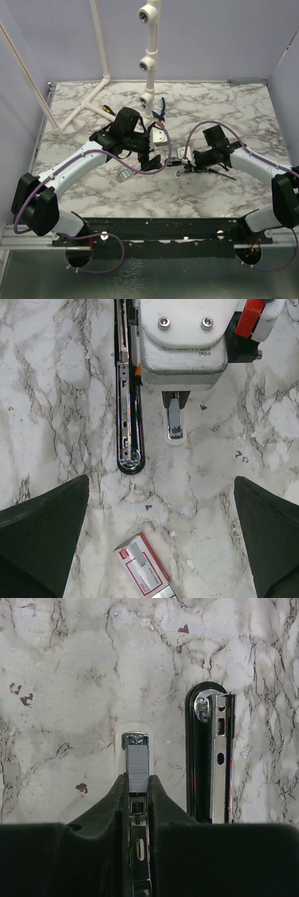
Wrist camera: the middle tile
With respect to the gripper tips, the lateral displacement of the staple box @ column 142, row 570 is 2.8 centimetres to the left.
